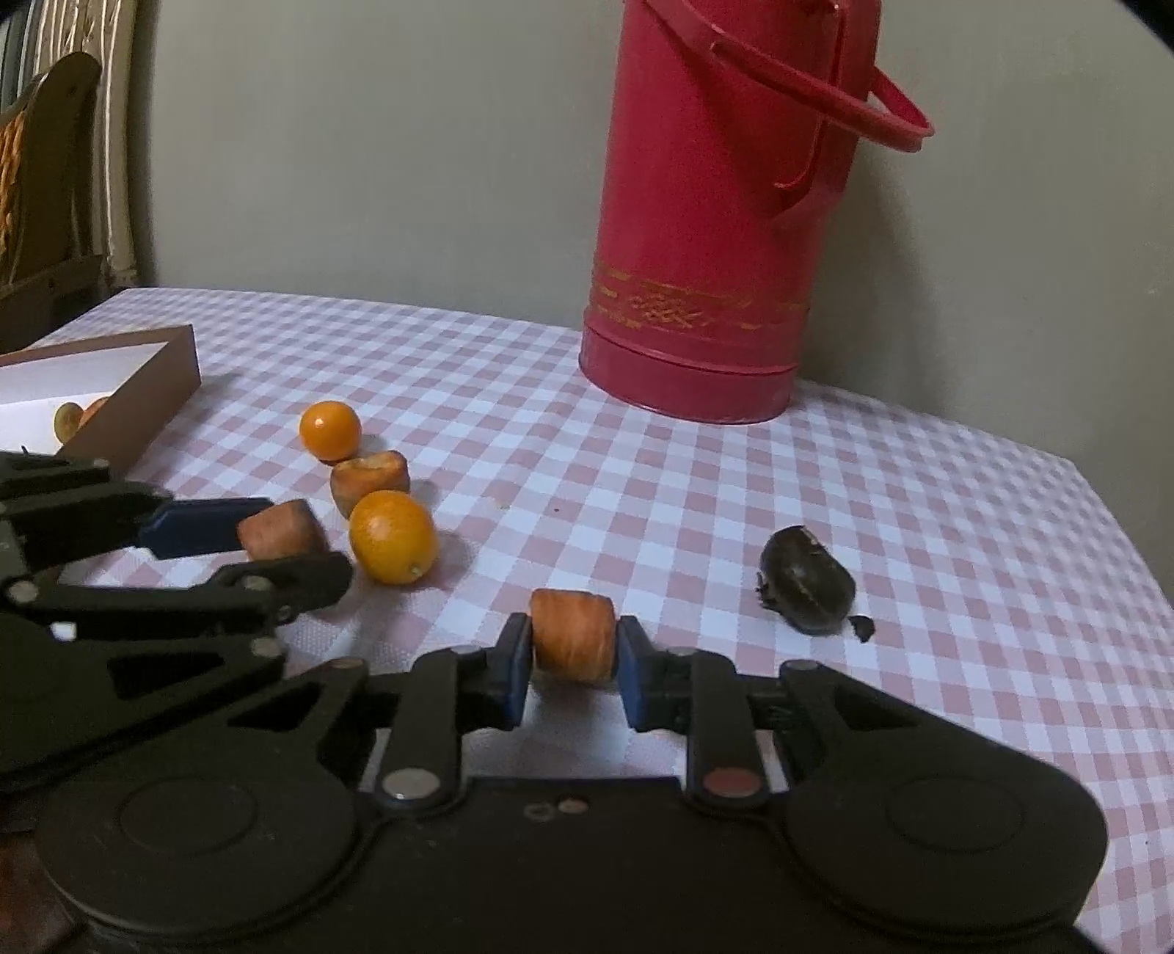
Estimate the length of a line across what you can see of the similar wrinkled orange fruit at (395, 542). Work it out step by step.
Actual size ~ 3.5 cm
Endpoints: (378, 491), (409, 583)
Size in the image = sqrt((409 - 378)**2 + (583 - 491)**2) = 97 px
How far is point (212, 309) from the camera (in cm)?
45.0
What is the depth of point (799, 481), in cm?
28.3
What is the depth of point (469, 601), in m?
0.195
